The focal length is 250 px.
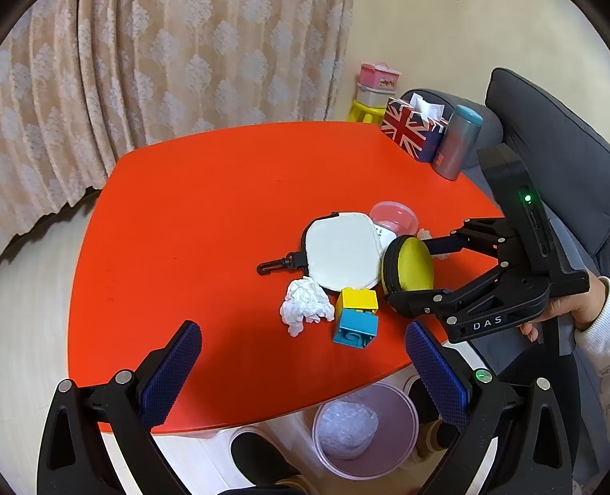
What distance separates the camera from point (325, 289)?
0.235 m

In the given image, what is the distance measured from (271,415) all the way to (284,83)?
1359 millimetres

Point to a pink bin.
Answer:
(404,401)

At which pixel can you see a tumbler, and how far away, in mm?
(459, 143), 388 mm

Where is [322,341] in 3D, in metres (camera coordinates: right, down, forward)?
(0.016, 0.084, 0.209)

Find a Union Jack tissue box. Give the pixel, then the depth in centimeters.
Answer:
[411, 130], 46.3 centimeters

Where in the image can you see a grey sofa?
(561, 153)

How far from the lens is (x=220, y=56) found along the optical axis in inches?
32.26

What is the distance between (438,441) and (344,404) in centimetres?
26.5

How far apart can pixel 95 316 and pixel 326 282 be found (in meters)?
0.251

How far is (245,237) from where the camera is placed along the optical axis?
28.0 cm

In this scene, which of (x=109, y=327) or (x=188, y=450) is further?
(x=188, y=450)

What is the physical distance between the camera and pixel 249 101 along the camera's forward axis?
1063 mm

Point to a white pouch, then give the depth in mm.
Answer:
[341,257], 230 mm

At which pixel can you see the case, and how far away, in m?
(409,265), 0.205 m

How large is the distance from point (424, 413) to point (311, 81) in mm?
1562

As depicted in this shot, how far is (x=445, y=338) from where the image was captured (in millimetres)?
216

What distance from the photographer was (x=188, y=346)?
0.300ft

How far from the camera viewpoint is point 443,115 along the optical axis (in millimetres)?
476

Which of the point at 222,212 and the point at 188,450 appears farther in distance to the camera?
the point at 188,450

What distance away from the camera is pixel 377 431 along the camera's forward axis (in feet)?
1.566

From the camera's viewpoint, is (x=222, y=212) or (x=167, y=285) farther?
(x=222, y=212)

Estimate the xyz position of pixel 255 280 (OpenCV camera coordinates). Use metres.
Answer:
(-0.050, 0.033, 0.244)
